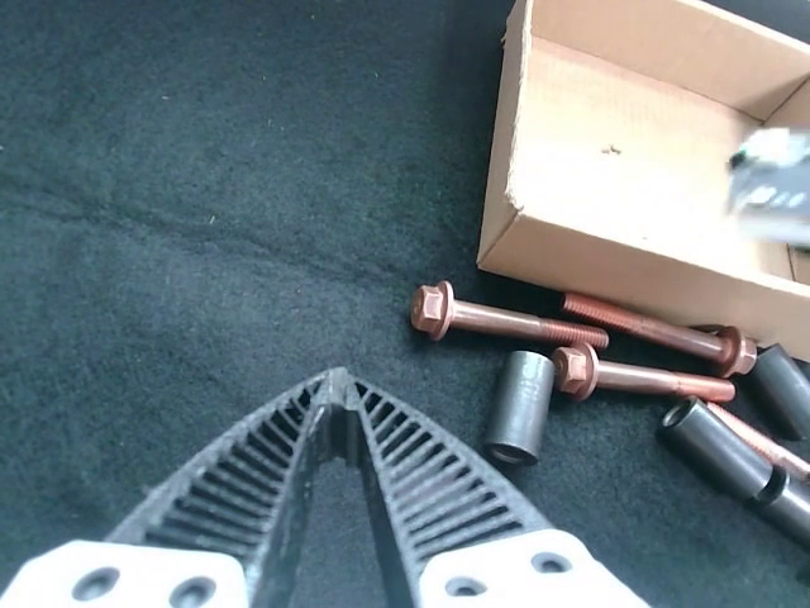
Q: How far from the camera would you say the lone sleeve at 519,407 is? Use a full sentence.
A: Measured from the camera, the lone sleeve at 519,407 is 17.6 cm away.
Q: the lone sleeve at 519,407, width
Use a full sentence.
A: Width-wise, the lone sleeve at 519,407 comes in at 1.7 cm.
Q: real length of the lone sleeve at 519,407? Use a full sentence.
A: The true length of the lone sleeve at 519,407, not its pixel size, is 3.5 cm.
